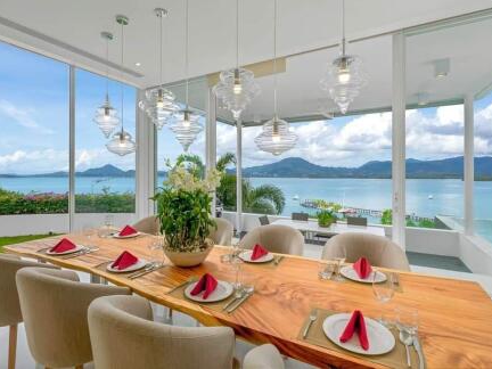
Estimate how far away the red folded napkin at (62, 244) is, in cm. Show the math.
Opposite edges: (49, 251), (75, 244)
True size: about 21.2 cm
Size in pixels = sqrt((75 - 49)^2 + (251 - 244)^2) = 27 px
Focal length: about 250 px
Depth = focal length * true size / size in pixels = 250 * 21.2 / 27 = 196.3 cm
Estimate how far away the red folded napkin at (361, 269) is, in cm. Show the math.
Opposite edges: (357, 259), (369, 276)
True size: about 12.2 cm
Size in pixels = sqrt((369 - 357)^2 + (276 - 259)^2) = 21 px
Depth = focal length * true size / size in pixels = 250 * 12.2 / 21 = 145.2 cm
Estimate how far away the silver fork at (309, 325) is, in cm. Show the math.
Opposite edges: (316, 310), (302, 338)
True size: about 13.2 cm
Size in pixels = sqrt((316 - 302)^2 + (338 - 310)^2) = 31 px
Depth = focal length * true size / size in pixels = 250 * 13.2 / 31 = 106.5 cm
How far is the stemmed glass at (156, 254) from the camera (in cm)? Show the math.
Opposite edges: (155, 235), (158, 268)
True size: about 25.0 cm
Size in pixels = sqrt((158 - 155)^2 + (268 - 235)^2) = 33 px
Depth = focal length * true size / size in pixels = 250 * 25.0 / 33 = 189.4 cm
